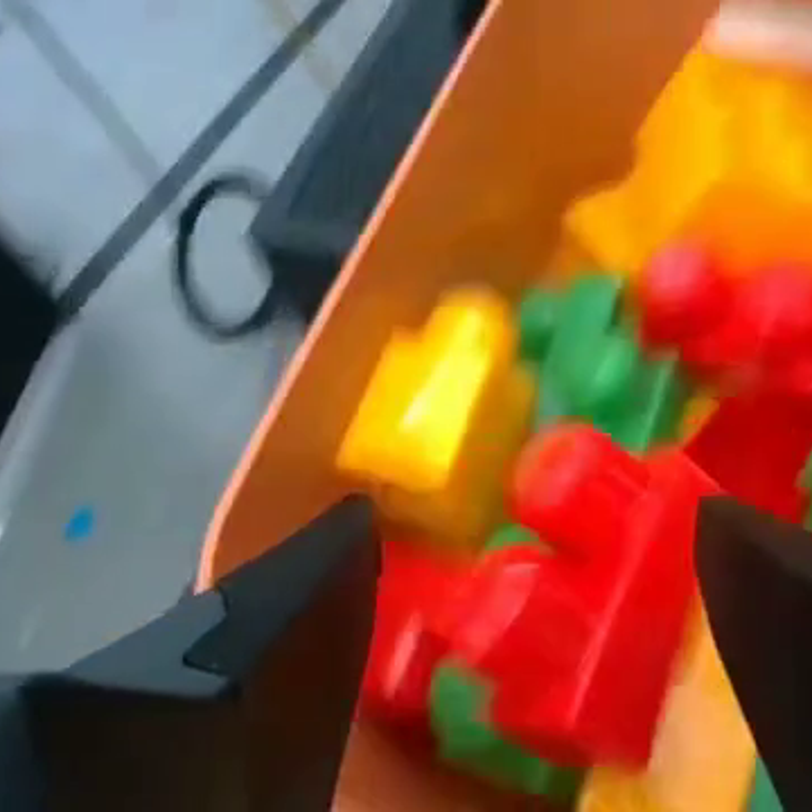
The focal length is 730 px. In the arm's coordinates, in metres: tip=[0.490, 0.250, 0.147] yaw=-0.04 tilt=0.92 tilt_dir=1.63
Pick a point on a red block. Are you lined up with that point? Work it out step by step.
Red block: pixel (614, 598)
Spot straight below the gripper: (554, 642)
Error right in the picture: about 0.014 m
Error up in the picture: about 0.009 m
Picture right, in the arm's axes = (cos(yaw), sin(yaw)) = (cos(-0.04), sin(-0.04)) = (0.999, -0.040)
Picture up, in the arm's axes = (-sin(yaw), cos(yaw)) = (0.040, 0.999)
Move = error right * picture right + error up * picture up = 0.014 * (0.999, -0.040) + 0.009 * (0.040, 0.999) = (0.014, 0.008) m
Goal = tip + move = (0.490, 0.250) + (0.014, 0.008) = (0.504, 0.258) m
Distance to move = sqrt(0.014^2 + 0.008^2) = 0.016 m
Lined up (within 0.02 m)? 0.016 < 0.02, so yes
